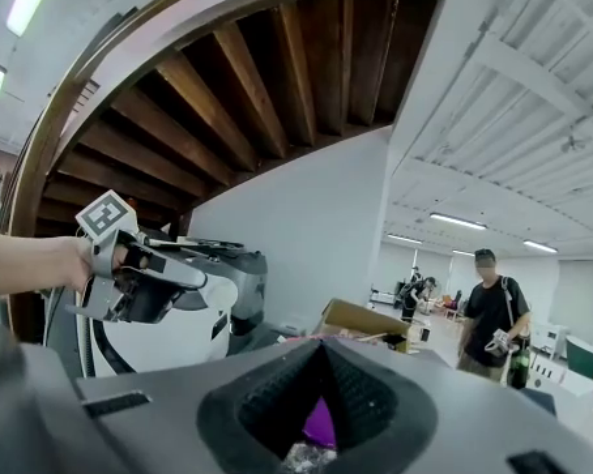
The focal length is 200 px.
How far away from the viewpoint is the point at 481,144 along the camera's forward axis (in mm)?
1391

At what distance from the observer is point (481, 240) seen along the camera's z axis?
3.651 meters

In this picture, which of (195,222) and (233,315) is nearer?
(233,315)

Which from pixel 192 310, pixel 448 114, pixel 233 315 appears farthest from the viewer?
pixel 448 114

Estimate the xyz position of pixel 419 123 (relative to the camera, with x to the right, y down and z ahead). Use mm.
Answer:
(969, -936, 1280)

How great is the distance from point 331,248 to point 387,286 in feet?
13.567

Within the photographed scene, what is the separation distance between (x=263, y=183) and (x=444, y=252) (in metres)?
4.972

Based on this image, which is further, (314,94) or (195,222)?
(195,222)

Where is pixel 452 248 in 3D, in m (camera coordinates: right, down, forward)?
(3.989, 0.287, 4.136)

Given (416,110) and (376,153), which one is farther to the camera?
(376,153)

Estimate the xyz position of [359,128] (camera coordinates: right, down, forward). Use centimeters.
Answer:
(54.8, -98.4, 158.7)

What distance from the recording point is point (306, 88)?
1.074 metres

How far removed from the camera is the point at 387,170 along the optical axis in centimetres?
169.1

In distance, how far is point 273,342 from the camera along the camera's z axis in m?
0.646

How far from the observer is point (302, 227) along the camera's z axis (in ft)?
5.497

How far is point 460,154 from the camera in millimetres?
1700

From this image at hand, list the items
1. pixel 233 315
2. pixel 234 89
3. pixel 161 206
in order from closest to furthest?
pixel 234 89 < pixel 233 315 < pixel 161 206

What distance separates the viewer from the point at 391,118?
154.2 centimetres

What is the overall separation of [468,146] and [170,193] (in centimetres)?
301.0

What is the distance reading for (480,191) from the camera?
2.125 m

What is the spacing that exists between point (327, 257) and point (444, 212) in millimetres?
3358

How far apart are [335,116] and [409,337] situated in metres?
1.655

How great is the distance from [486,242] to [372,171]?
4.431 metres
